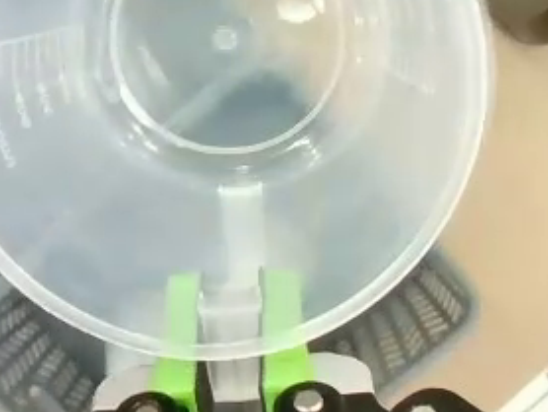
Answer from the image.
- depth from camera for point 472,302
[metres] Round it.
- 0.45 m.
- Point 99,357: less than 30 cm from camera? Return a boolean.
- False
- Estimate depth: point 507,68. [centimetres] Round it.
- 55 cm.
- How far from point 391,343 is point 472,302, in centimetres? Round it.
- 8 cm.
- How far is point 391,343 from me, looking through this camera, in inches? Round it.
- 20 in.
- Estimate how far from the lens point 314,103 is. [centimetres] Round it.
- 19 cm.
